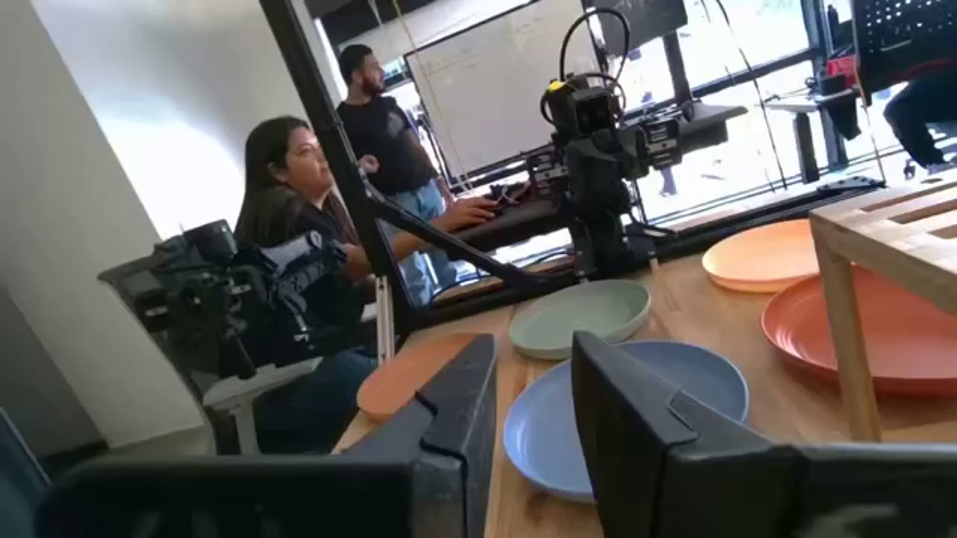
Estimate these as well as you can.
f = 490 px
1. Give the depth of the blue plate at 543,447 relative to the camera. I need it in cm. Reply in plain English.
It's 41.3 centimeters away.
2. how far left or right do the fingers have to go to be in line with the blue plate at 543,447
I need it in cm. Reply in plain English.
Around 3.7 centimeters to the right.
